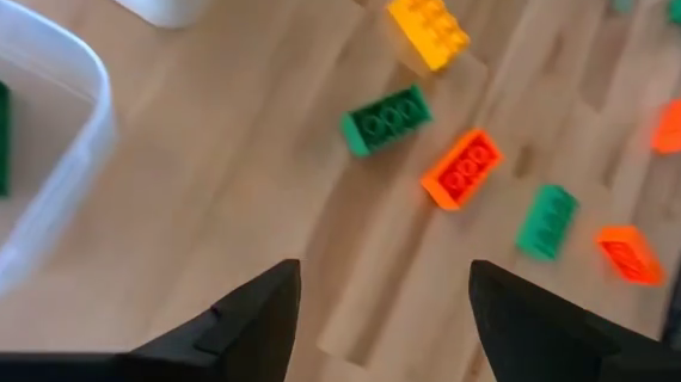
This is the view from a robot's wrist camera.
Operator: Would the white bin near (36, 57) have to move leftward in the picture to reach its centre?
Robot: no
Operator: If the gripper moved a little to the left in this view, would it get closer to the yellow block near (437, 36)?
Robot: no
